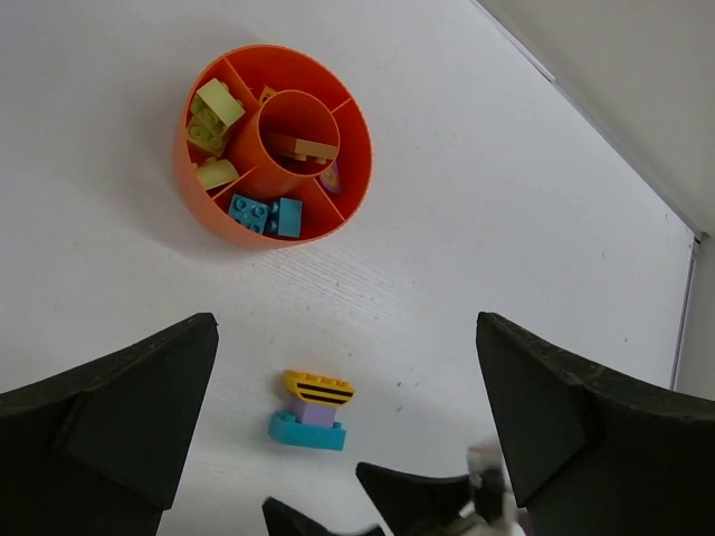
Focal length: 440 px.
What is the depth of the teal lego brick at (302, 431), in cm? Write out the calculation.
Real span ≈ 7.1 cm
Edge pixels: (269, 424), (344, 440)
Span in the image = √((344 - 269)² + (440 - 424)²) = 77 px
Distance from the camera = focal length · real span / span in the image = 440 · 7.1 / 77 = 40.6 cm
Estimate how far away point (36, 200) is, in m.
0.322
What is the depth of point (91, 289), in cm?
33.7
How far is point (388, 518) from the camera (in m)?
0.346
